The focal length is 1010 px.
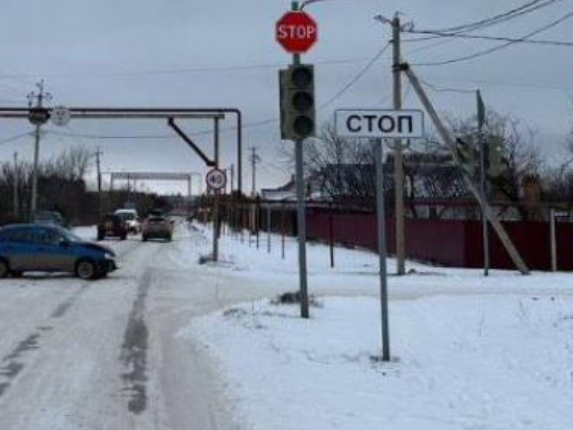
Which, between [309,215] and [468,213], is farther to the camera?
[309,215]

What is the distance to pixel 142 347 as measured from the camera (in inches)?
519

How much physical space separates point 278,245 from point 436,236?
67.3 ft

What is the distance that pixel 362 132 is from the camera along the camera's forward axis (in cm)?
1091

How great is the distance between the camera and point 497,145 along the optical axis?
1025 inches

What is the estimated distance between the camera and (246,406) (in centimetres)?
897

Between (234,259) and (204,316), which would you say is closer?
(204,316)

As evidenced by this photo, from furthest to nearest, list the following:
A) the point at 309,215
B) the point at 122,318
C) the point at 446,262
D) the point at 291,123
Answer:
the point at 309,215, the point at 446,262, the point at 122,318, the point at 291,123

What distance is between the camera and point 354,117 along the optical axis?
432 inches

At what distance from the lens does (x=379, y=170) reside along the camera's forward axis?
10.7 m

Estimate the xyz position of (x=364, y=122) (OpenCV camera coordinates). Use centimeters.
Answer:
(84, -100, 1088)

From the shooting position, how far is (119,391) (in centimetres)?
985

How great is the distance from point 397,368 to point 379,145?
7.85 ft

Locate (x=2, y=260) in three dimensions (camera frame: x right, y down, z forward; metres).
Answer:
(-7.59, 1.19, 27.67)

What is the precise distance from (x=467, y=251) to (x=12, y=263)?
13049 mm

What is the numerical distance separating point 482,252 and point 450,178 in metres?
32.4

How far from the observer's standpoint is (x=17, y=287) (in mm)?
23790

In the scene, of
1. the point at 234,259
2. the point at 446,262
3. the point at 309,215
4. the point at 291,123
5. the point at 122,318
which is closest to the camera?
the point at 291,123

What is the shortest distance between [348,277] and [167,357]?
16221 mm

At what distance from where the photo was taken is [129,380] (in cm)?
1049

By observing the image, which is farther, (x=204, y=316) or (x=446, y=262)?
(x=446, y=262)

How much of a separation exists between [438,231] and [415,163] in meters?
29.4

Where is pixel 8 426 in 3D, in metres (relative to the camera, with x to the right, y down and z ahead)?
(-2.16, 1.63, 8.18)
